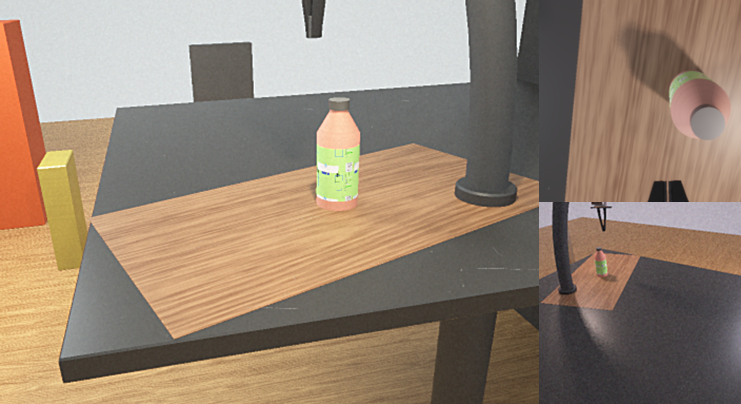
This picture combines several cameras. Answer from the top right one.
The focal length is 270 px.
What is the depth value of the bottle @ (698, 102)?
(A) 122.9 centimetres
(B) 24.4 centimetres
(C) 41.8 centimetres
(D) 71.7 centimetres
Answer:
B
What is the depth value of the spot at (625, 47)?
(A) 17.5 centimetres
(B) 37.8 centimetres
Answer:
B
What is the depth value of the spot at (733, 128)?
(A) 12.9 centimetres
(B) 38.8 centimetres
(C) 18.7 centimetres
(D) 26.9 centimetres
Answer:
B
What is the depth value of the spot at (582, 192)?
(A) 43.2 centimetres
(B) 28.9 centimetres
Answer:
A
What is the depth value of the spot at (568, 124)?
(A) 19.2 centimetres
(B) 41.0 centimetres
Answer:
B
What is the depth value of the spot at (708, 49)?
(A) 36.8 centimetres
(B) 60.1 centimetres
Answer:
A
